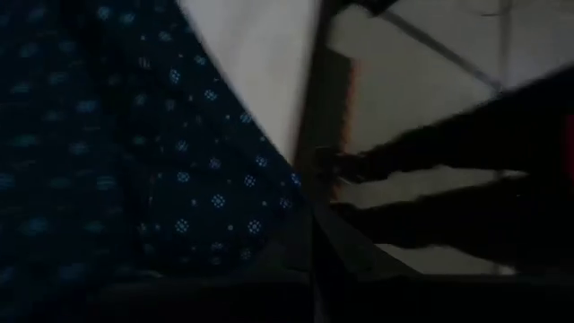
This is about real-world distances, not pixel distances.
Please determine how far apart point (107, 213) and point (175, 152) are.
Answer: ~1.9 inches
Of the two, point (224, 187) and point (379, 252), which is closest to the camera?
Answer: point (379, 252)
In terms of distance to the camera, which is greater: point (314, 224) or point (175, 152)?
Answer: point (175, 152)
